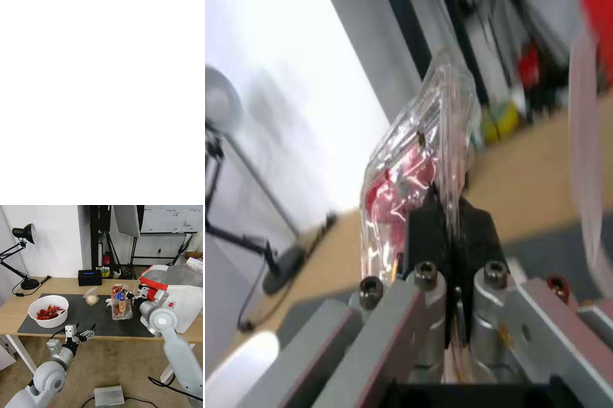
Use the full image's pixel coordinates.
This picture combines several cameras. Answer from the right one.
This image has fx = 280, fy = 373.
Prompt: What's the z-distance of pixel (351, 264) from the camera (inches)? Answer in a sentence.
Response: Seen from the camera, pixel (351, 264) lies at a depth of 27.1 in.

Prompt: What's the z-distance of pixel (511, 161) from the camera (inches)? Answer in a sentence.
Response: Seen from the camera, pixel (511, 161) lies at a depth of 22.4 in.

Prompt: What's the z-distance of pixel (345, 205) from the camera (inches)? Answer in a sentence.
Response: Seen from the camera, pixel (345, 205) lies at a depth of 36.8 in.

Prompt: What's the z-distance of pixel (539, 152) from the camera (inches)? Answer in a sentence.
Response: Seen from the camera, pixel (539, 152) lies at a depth of 20.9 in.

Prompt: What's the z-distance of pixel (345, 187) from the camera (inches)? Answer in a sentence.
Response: Seen from the camera, pixel (345, 187) lies at a depth of 35.3 in.

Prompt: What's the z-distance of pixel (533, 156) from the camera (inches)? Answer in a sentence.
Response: Seen from the camera, pixel (533, 156) lies at a depth of 21.1 in.

